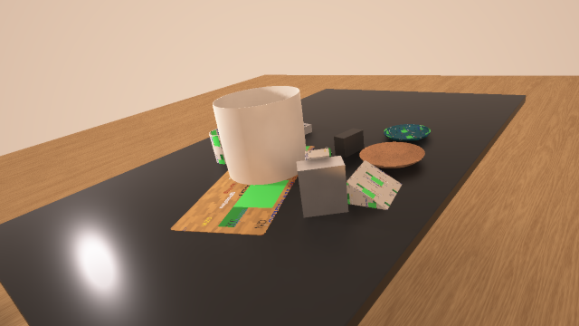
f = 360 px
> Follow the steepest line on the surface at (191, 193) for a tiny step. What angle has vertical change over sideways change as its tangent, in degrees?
0°
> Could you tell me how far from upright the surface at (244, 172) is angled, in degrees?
2°
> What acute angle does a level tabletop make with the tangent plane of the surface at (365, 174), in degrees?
32°
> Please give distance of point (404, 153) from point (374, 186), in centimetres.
24.8 centimeters
